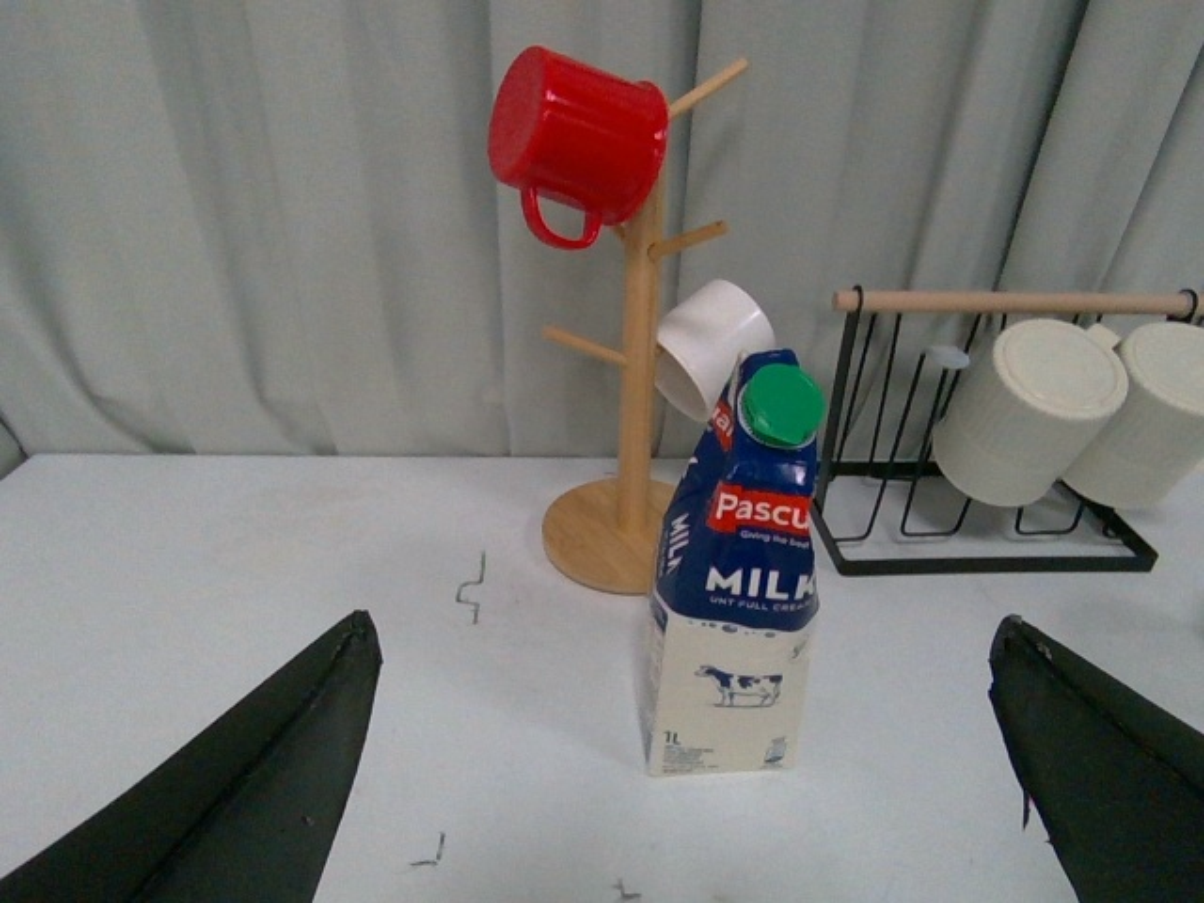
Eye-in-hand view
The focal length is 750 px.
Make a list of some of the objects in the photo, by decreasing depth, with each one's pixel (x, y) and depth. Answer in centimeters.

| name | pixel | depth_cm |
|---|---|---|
| black dish rack | [883, 506] | 57.2 |
| wooden mug tree | [602, 535] | 52.3 |
| white cup | [700, 341] | 46.1 |
| white cup | [1156, 437] | 43.4 |
| white cup | [1022, 412] | 42.1 |
| red mug | [569, 130] | 35.2 |
| blue milk carton | [732, 606] | 30.1 |

